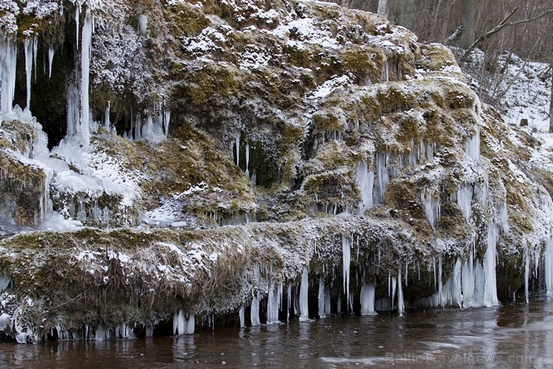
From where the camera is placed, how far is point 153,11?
42.7 feet

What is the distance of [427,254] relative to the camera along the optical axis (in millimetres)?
11938

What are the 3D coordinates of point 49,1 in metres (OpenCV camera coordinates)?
(-4.05, -3.27, 10.89)

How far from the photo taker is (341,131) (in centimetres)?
1294

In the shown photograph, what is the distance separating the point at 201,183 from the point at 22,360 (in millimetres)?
5748

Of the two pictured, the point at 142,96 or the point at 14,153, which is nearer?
the point at 14,153

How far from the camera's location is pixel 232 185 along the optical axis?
12242 millimetres

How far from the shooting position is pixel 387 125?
13.2 meters

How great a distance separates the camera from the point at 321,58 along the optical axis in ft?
48.6

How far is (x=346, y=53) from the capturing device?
14.9 m

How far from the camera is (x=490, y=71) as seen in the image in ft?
89.7

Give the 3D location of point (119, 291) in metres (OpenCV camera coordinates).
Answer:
(-2.17, 1.47, 8.39)

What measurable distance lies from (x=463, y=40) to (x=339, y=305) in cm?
1884

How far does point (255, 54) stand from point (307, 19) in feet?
8.07

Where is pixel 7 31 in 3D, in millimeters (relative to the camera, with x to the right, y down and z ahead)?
(-4609, -2628, 10453)

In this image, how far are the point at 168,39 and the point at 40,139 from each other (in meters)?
3.74

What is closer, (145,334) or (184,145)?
(145,334)

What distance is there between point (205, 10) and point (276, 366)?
9576 mm

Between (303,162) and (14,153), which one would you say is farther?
(303,162)

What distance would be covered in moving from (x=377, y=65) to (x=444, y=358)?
8.83 meters

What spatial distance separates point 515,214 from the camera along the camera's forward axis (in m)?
13.7
